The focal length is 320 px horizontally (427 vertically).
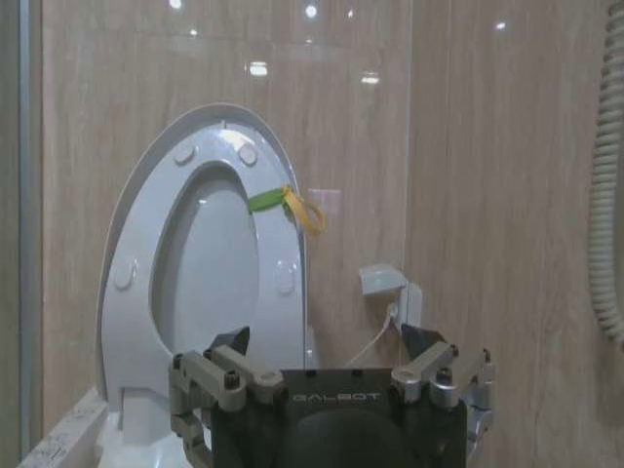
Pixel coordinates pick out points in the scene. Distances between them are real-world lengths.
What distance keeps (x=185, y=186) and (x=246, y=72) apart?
0.394 m

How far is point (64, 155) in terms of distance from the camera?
88.8 cm

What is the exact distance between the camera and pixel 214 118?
2.278 ft

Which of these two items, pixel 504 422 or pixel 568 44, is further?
pixel 504 422

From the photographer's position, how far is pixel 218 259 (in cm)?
65.0

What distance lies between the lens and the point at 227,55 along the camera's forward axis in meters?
0.900

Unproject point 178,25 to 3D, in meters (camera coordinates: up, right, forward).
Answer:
(0.448, -0.384, 0.888)

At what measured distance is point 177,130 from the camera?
675 mm

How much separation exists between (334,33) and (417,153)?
356 mm

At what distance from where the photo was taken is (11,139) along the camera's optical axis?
2.730 feet

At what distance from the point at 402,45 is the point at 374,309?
0.582 m

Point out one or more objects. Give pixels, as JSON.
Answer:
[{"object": "glossy wall tiles", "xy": [312, 13]}]

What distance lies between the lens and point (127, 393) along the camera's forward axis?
0.561 metres

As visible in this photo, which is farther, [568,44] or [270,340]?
[270,340]

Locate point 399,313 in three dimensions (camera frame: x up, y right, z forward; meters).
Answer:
(-0.148, 0.220, 0.821)

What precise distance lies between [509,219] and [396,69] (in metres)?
0.579

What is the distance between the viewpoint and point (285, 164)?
0.646 meters
